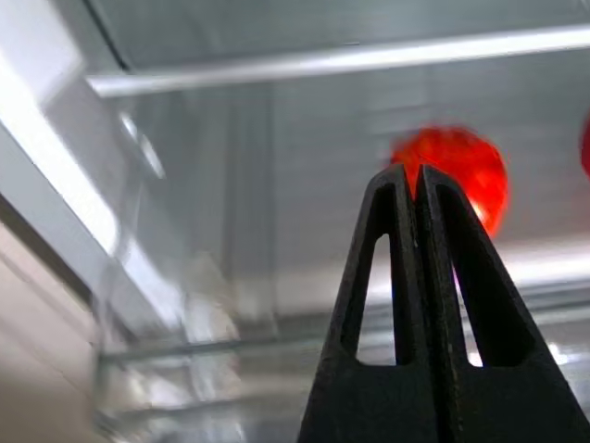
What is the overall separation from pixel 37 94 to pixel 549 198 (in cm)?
32.1

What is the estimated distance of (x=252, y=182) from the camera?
1.328 ft

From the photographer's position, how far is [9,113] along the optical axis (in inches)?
11.08

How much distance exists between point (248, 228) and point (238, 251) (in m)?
0.017

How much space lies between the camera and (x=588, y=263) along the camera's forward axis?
413 millimetres

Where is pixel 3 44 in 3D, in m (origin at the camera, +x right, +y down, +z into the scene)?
(-0.119, -0.073, 0.258)

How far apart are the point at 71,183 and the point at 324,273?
0.548 ft

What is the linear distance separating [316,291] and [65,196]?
0.168 m

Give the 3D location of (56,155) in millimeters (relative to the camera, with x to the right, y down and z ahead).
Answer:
(-116, -33, 310)

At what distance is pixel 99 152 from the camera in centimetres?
32.3

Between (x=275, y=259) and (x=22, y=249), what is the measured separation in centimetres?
15.9

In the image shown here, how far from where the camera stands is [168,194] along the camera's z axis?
14.63 inches

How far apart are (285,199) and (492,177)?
140 millimetres

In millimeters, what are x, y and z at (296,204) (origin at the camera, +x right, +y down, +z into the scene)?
(2, -12, 412)

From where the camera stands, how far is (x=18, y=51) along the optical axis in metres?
0.263

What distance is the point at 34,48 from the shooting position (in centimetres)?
26.5

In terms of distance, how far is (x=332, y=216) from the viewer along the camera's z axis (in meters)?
0.411

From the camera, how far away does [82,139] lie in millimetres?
312
